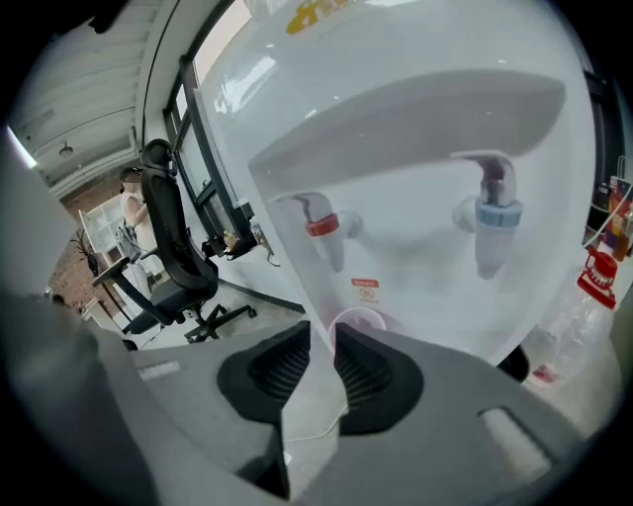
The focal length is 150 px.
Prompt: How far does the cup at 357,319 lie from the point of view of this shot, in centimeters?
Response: about 19.6 centimeters

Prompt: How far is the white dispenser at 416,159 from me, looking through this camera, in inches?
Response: about 3.4 inches

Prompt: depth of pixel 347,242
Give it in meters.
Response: about 0.162 meters

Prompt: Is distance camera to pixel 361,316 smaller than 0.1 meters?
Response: nope

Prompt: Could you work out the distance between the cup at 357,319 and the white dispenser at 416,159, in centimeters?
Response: about 19.6 centimeters

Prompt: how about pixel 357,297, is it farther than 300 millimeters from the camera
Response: nope

